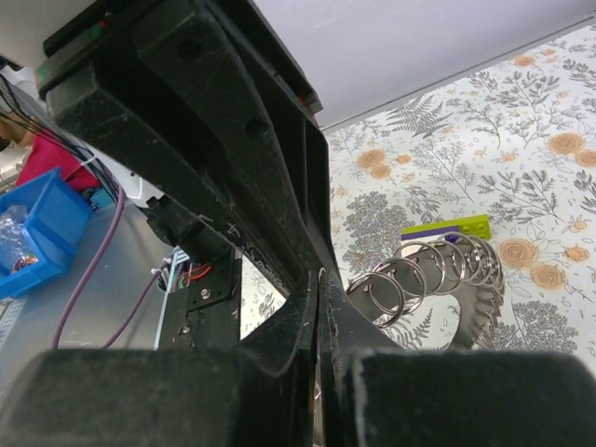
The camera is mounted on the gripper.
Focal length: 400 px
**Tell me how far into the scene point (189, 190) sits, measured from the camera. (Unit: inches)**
Close to 5.8 inches.

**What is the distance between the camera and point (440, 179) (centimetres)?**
Estimated at 53.6 centimetres.

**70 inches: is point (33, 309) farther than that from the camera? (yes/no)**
No

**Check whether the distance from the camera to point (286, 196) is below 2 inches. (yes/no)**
No

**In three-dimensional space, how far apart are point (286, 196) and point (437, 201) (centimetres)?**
40.9 centimetres or so.

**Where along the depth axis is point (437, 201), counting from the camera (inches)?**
Maybe 20.2 inches.

